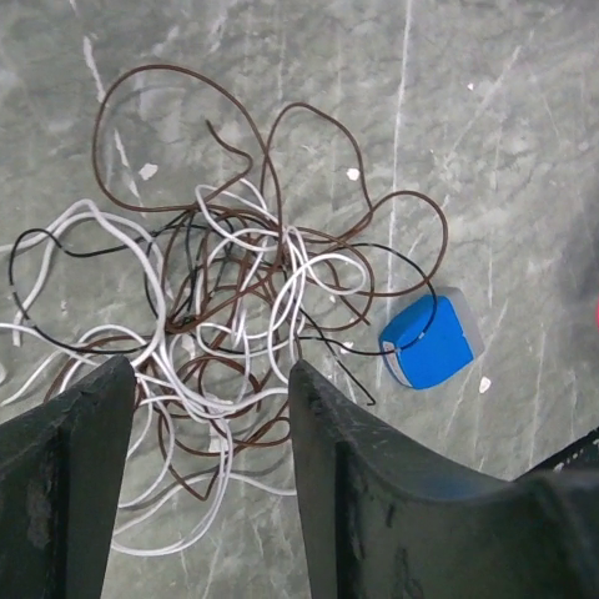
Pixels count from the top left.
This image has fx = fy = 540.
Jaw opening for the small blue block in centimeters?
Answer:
5.5
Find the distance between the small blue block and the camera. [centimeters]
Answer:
29.4
